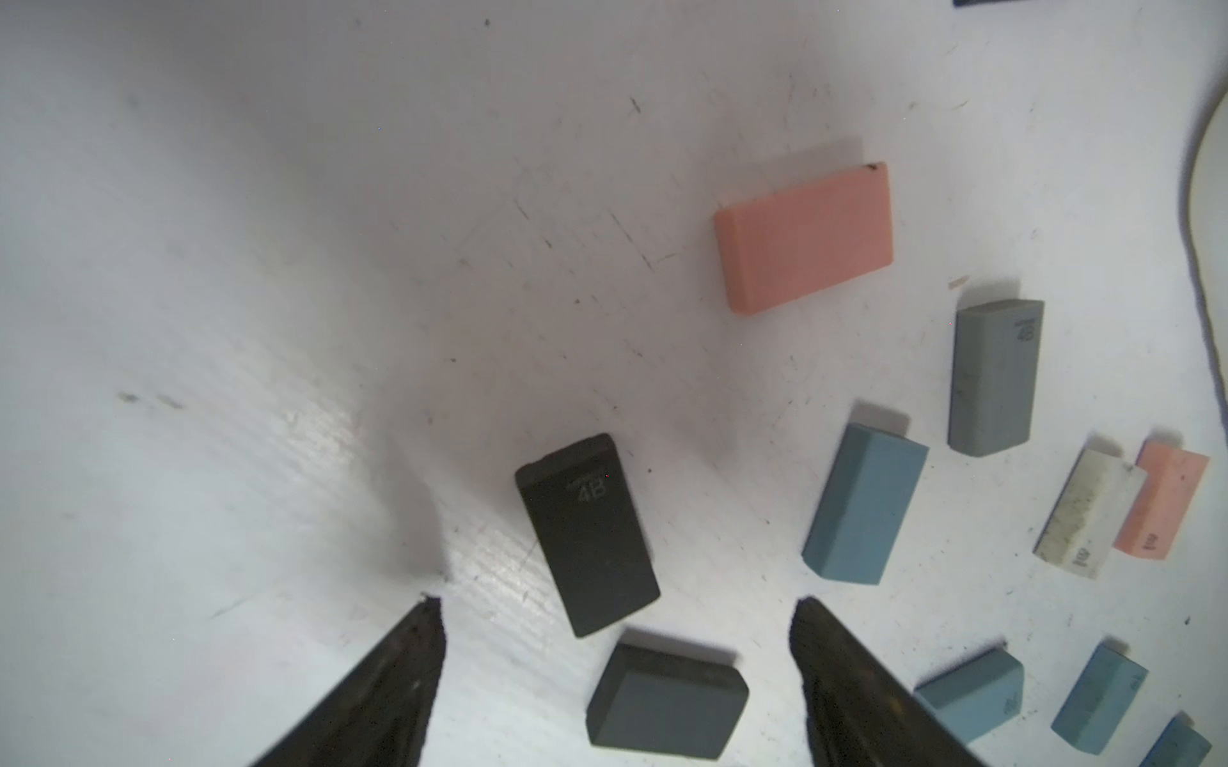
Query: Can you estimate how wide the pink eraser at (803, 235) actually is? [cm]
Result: 2.5
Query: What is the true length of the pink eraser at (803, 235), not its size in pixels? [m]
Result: 0.046
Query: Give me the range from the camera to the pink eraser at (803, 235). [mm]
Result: 105
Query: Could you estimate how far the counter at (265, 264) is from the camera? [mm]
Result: 86
